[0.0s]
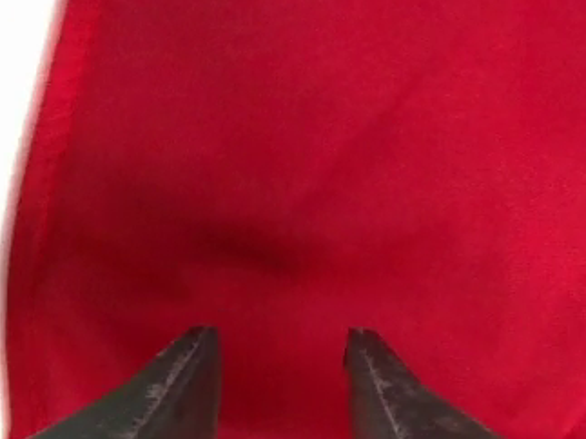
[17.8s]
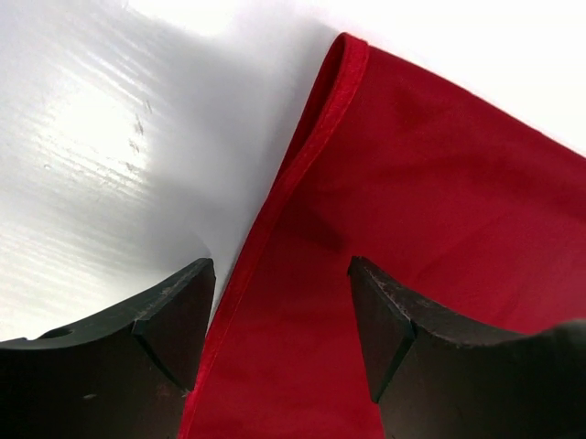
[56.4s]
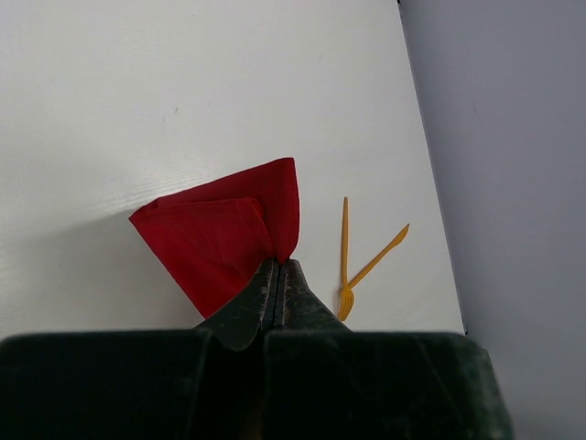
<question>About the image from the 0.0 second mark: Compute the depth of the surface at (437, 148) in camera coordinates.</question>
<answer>Close to 6.4 inches.</answer>
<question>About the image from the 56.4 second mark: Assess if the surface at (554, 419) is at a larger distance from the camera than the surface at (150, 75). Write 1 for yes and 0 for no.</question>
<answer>1</answer>
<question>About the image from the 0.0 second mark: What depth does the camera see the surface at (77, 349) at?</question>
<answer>It's roughly 6.4 inches from the lens.</answer>
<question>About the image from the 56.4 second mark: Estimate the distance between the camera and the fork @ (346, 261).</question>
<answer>Roughly 20.5 inches from the viewpoint.</answer>
